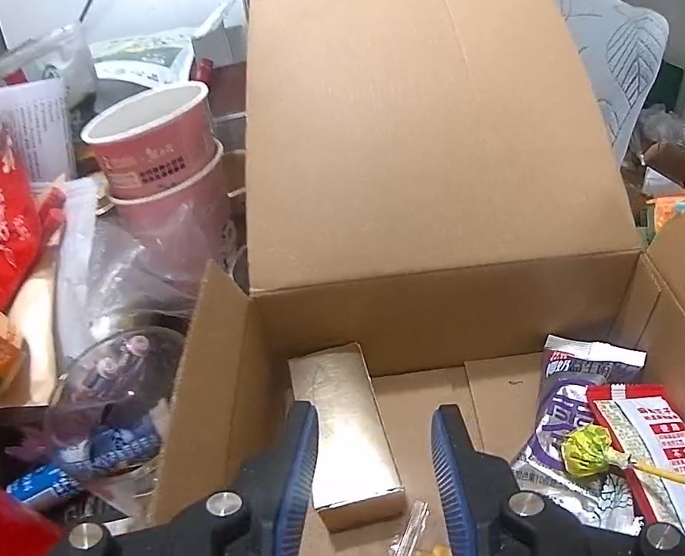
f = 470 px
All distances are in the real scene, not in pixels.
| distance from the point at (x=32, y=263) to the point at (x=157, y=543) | 29.3 cm |
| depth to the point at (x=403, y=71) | 27.1 cm |
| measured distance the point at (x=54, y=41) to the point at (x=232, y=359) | 35.0 cm |
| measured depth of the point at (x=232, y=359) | 20.8 cm |
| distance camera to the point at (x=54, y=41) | 32.3 cm |
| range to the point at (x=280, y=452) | 9.6 cm |
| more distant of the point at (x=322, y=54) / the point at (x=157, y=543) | the point at (x=322, y=54) |
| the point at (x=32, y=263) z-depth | 28.4 cm |
